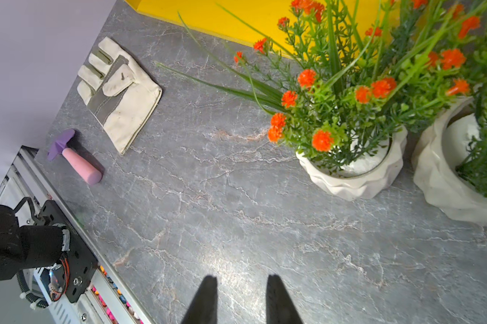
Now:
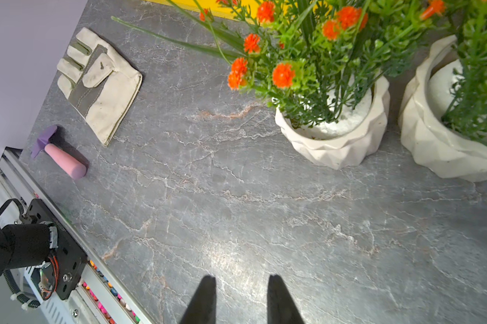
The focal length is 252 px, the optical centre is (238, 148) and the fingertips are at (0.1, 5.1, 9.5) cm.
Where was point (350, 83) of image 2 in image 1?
[373, 134]
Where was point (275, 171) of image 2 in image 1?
[288, 196]
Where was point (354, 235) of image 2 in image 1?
[364, 266]
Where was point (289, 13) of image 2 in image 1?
[319, 66]
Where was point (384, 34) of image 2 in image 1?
[410, 100]
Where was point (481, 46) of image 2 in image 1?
out of view
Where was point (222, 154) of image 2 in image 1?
[237, 174]
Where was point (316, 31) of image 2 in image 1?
[346, 90]
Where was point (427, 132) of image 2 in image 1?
[441, 181]
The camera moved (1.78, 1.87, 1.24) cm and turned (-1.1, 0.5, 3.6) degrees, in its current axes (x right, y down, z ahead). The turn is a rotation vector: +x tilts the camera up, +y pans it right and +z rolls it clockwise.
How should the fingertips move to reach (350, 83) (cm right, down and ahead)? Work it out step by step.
In image 1: (373, 134)
Lens distortion: small, but non-square pixels can throw off triangulation
Depth by eye: about 14.8 cm
Right of the camera: about 6.6 cm
Down from the camera: about -3.6 cm
Offset = (right, down, depth) - fingertips = (6.6, -3.6, 14.8) - (0.1, 5.1, 9.5) = (6.5, -8.7, 5.3) cm
If I closed now, would that point be between the fingertips? no
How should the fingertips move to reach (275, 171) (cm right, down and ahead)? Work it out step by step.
In image 1: (288, 196)
Lens distortion: small, but non-square pixels can throw off triangulation
Depth by eye: about 27.7 cm
Right of the camera: about 4.0 cm
Down from the camera: about 2.3 cm
Offset = (right, down, depth) - fingertips = (4.0, 2.3, 27.7) - (0.1, 5.1, 9.5) = (3.9, -2.8, 18.2) cm
If I closed now, would that point be between the fingertips? no
